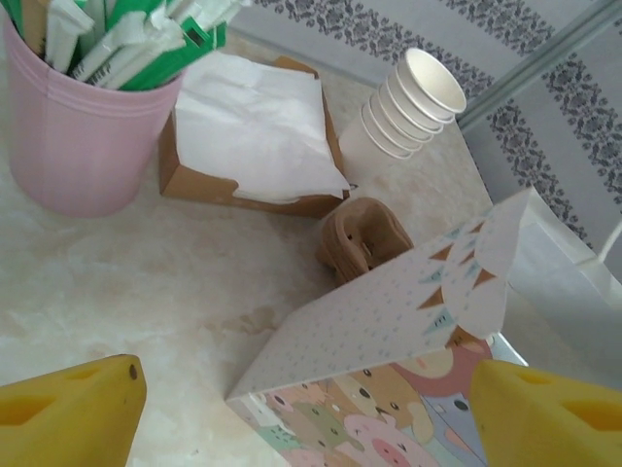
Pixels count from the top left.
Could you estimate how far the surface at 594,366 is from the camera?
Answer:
10.0 inches
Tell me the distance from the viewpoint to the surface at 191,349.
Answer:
13.3 inches
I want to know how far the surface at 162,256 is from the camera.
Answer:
14.2 inches
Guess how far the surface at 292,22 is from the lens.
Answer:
24.1 inches
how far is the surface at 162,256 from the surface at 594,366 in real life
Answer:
13.8 inches
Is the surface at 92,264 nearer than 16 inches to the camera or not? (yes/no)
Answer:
yes
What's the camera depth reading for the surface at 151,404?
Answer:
11.9 inches
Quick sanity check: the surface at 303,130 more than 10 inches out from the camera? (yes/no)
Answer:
yes
